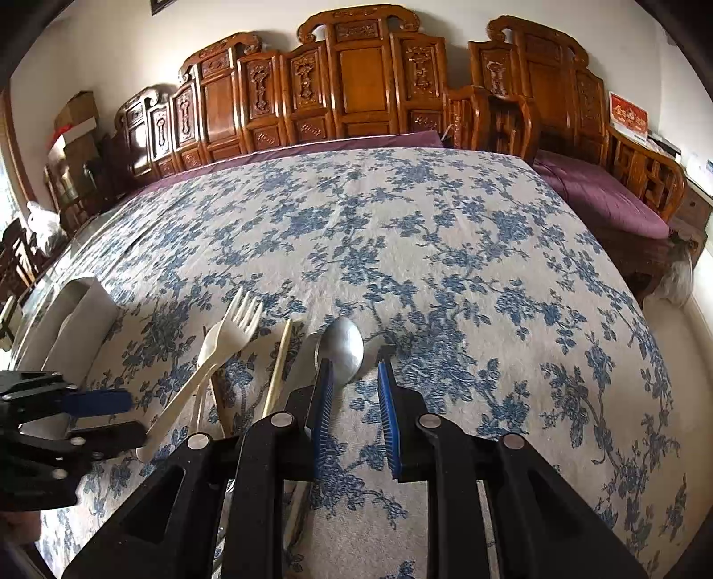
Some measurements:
farther from lens, point (246, 127) or the metal spoon at pixel (341, 350): point (246, 127)
measured depth of the white plastic fork at pixel (231, 329): 7.0in
point-to-point distance point (437, 300)–the white plastic fork at pixel (231, 329): 5.9in
line length the metal spoon at pixel (341, 350) to point (243, 213): 10.8in
estimated depth of point (243, 213): 13.5in
distance point (236, 446) to point (526, 149): 27.7in
